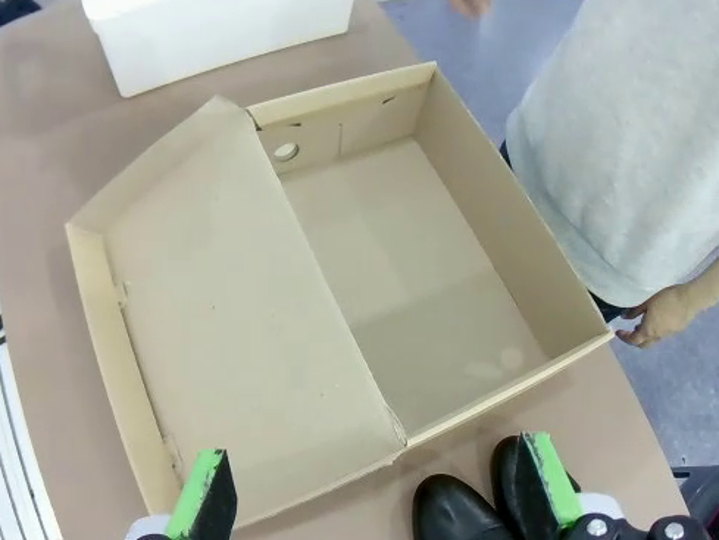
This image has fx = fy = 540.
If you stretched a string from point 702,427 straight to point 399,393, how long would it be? about 1.375 metres
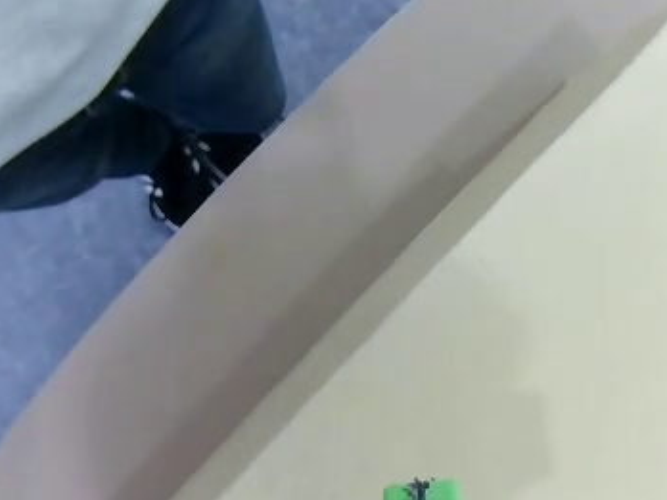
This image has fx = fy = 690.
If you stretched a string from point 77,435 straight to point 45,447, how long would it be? about 0.018 metres
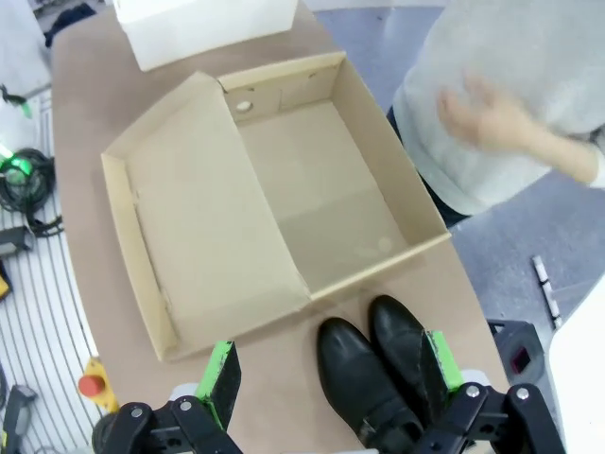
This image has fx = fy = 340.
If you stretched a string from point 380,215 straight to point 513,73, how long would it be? about 0.291 metres
